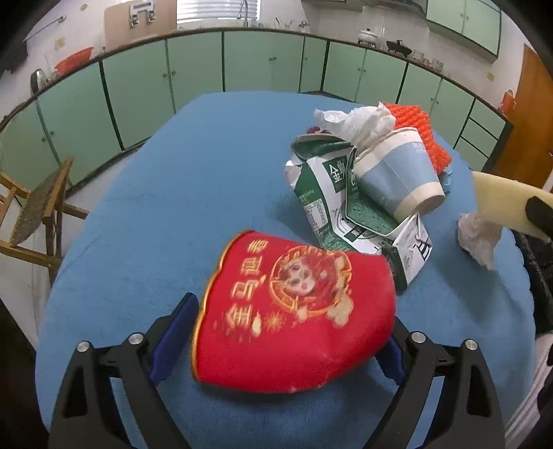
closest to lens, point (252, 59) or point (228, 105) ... point (228, 105)
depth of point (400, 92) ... 145 centimetres
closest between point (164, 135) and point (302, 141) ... point (302, 141)
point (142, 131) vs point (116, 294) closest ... point (116, 294)
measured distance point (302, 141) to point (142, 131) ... 147 centimetres
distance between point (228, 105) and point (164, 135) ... 14 centimetres
